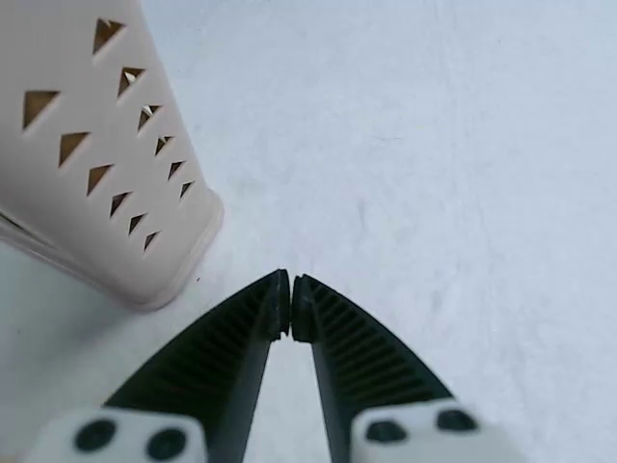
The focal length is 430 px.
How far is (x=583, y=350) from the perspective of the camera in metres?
0.205

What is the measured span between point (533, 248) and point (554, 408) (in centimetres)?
7.9

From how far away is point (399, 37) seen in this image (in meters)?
0.302

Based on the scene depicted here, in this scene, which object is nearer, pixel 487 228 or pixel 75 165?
pixel 75 165

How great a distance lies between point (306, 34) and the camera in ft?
0.996

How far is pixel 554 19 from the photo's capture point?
0.311m

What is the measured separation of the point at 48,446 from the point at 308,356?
0.145 m

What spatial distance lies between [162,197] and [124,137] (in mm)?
37

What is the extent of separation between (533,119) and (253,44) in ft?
0.618

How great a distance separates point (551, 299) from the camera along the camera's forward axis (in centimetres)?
21.7

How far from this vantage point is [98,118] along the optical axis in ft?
0.401

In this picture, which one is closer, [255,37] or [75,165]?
[75,165]

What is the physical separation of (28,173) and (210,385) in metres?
0.072

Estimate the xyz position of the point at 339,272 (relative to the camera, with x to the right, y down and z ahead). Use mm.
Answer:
(12, 21, 223)

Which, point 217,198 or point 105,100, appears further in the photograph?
point 217,198

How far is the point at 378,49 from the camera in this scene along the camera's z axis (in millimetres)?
297

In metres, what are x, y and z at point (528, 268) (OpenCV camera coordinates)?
(0.109, 0.019, 0.224)

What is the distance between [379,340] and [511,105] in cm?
22.5

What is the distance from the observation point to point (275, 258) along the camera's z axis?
22.7cm

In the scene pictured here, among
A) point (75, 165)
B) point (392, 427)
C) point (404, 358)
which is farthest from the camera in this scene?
point (75, 165)

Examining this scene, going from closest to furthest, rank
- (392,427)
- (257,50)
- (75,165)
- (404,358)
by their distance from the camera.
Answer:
(392,427) → (404,358) → (75,165) → (257,50)

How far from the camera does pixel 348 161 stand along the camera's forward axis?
0.834ft

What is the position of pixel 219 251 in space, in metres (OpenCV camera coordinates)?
(-0.051, 0.010, 0.229)
